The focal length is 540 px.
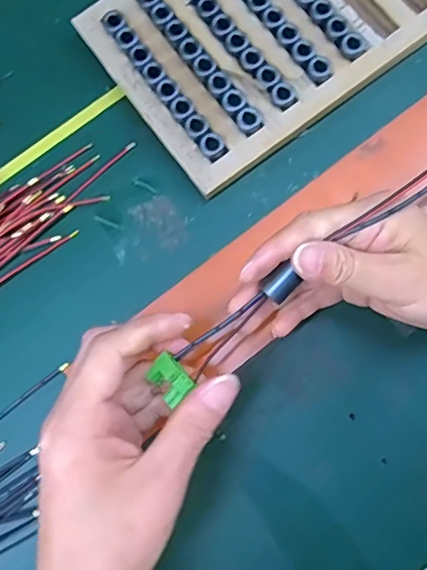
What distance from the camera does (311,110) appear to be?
0.379m

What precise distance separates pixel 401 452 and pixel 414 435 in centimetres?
1.5

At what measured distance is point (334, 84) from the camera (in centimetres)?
37.6

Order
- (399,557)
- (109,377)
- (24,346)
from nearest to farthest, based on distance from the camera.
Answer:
(109,377)
(399,557)
(24,346)

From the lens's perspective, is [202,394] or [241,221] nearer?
[202,394]

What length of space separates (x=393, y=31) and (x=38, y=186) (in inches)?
11.27

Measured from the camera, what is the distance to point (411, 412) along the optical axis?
376 millimetres

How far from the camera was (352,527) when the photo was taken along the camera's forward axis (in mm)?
363

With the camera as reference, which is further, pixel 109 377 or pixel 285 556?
pixel 285 556

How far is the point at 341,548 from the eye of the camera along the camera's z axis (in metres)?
0.362

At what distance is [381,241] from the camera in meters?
0.290

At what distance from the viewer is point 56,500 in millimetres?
265

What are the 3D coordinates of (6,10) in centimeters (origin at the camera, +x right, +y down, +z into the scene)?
(-16.3, -21.7, 42.1)

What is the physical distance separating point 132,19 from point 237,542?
0.374 m

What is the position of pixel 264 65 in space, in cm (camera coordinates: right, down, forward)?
(3.6, -15.7, 37.3)

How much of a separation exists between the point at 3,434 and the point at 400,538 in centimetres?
27.2

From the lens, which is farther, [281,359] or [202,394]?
[281,359]

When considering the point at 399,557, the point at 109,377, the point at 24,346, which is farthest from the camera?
the point at 24,346

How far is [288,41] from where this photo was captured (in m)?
0.374

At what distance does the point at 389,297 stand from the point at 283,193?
0.139m

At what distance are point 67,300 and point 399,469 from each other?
256mm

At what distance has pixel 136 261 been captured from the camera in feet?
1.315

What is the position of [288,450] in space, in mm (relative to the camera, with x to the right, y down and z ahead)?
(50, 109, 372)
